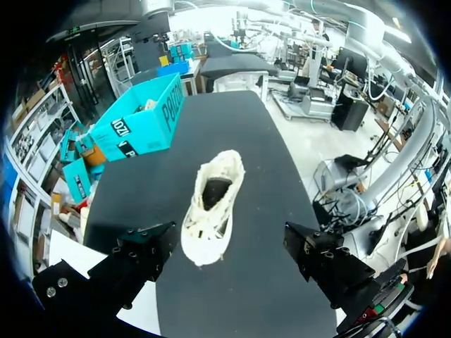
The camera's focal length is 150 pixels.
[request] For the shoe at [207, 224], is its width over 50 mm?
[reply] yep
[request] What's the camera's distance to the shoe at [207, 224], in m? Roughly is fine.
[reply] 0.24 m
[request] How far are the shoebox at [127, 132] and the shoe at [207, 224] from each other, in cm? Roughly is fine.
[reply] 38 cm
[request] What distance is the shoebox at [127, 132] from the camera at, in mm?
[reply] 363 mm
